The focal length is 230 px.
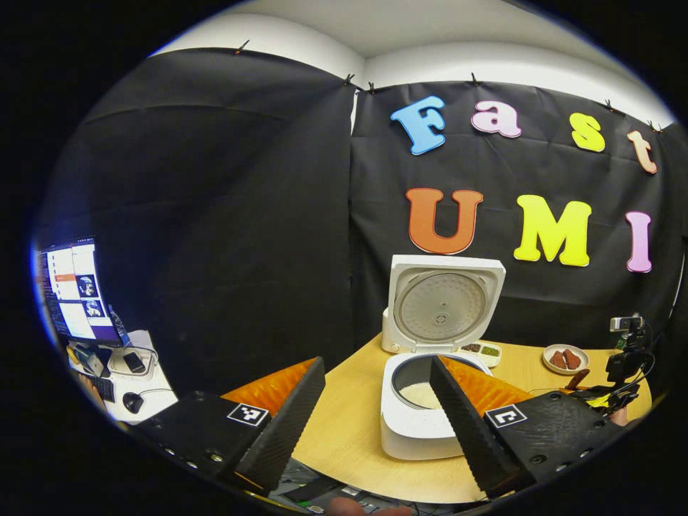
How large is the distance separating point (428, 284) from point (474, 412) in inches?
13.59

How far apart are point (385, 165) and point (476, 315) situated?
0.79 m

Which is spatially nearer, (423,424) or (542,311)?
(423,424)

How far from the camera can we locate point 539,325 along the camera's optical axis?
604 millimetres

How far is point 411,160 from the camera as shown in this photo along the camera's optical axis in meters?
0.84

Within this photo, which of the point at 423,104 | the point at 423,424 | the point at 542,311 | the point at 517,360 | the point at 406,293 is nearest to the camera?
the point at 423,424

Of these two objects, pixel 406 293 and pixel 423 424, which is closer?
pixel 423 424

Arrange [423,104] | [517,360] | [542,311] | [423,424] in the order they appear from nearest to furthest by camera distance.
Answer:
[423,424] → [517,360] → [542,311] → [423,104]

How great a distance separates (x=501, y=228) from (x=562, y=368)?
61.1cm

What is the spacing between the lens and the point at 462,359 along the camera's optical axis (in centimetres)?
39.1

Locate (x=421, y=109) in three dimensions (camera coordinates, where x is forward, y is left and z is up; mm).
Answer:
(774, -307, 764)

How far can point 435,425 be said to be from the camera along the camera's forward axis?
0.22 m

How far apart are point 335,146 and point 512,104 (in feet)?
2.67

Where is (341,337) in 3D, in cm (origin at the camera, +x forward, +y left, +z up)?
(102.6, 2.3, -42.4)

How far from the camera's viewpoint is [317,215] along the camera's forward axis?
0.88 meters

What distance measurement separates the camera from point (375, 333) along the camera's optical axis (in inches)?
40.00

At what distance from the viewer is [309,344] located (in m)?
0.92

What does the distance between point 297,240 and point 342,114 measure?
67.7 centimetres

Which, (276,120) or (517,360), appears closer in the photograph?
(517,360)

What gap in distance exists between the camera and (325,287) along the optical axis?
94.1 centimetres

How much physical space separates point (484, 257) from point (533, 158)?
508mm

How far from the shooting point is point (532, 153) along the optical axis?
1.840 ft

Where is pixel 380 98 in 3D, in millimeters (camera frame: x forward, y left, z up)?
(857, -133, 895)
